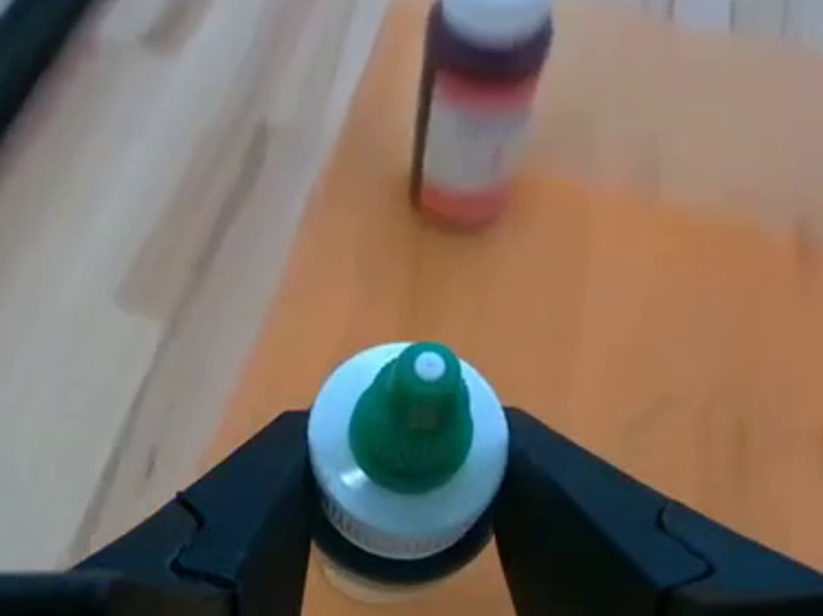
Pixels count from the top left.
<question>Give me the depth of the white cap seen at <403, 504>.</question>
<answer>8.9cm</answer>
<question>How far is the white cap seen at <403, 504> laterally from where the fingertips are?</question>
<answer>0.2cm to the left</answer>
